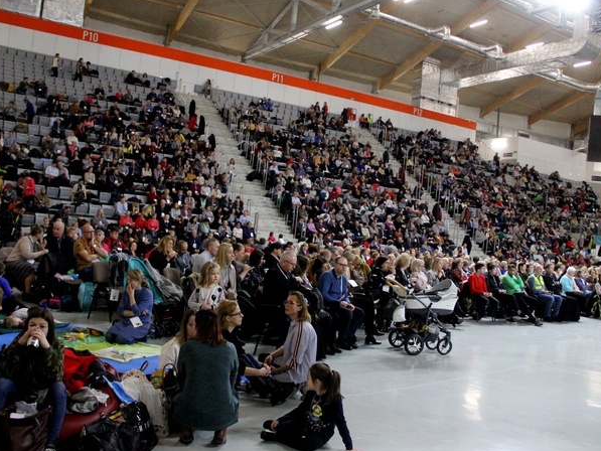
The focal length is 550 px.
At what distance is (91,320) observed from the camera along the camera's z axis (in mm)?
7336

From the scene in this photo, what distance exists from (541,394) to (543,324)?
6183mm

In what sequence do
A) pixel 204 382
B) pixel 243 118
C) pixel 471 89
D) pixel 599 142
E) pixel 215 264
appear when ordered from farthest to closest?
pixel 471 89 → pixel 243 118 → pixel 599 142 → pixel 215 264 → pixel 204 382

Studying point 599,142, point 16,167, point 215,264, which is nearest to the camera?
point 215,264

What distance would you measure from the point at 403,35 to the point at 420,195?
678cm

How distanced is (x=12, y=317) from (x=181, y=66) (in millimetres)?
17822

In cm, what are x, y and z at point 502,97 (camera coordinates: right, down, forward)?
(1069, -678, 2907)

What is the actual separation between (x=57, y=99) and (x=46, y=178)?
406 cm

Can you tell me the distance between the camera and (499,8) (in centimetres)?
2046

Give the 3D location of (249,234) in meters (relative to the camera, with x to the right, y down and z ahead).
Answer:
(-1.24, 0.21, 13.52)

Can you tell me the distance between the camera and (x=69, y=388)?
3990 millimetres

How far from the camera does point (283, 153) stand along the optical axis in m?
19.0

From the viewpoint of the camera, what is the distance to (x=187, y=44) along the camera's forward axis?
23595 mm

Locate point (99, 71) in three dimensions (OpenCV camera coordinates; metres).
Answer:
(-7.06, -5.39, 19.74)

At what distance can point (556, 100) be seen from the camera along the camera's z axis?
29.7 meters

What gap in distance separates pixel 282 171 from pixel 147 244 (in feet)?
24.0

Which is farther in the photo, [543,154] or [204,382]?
[543,154]

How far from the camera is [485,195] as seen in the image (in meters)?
23.6

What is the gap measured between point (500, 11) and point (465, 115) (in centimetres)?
1051

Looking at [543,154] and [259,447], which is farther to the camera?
[543,154]

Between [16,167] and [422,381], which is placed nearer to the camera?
[422,381]

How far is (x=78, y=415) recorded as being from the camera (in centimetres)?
361

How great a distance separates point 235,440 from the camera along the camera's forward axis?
3.88 metres
